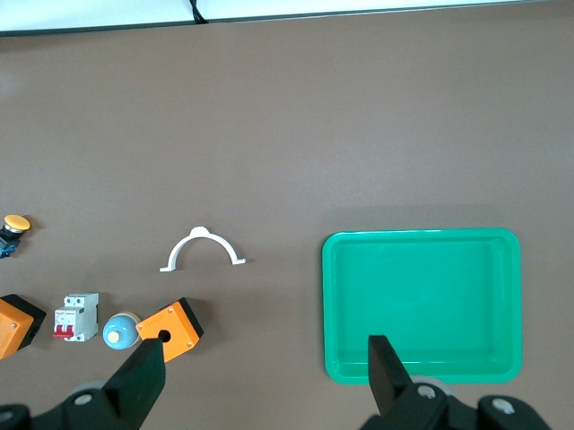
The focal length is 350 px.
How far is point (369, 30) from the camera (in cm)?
60.7
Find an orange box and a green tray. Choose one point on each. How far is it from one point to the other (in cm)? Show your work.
Orange box: at (174, 324), depth ≈ 56.4 cm
Green tray: at (435, 290), depth ≈ 61.0 cm
Difference in the image plane ≈ 44.7 cm
Depth difference = 61.0 - 56.4 = 4.6 cm
Distance = √(difference in the image plane² + depth difference²) = √(44.7² + 4.6²) = 44.9 cm
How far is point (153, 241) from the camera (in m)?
0.628
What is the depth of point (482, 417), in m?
0.095
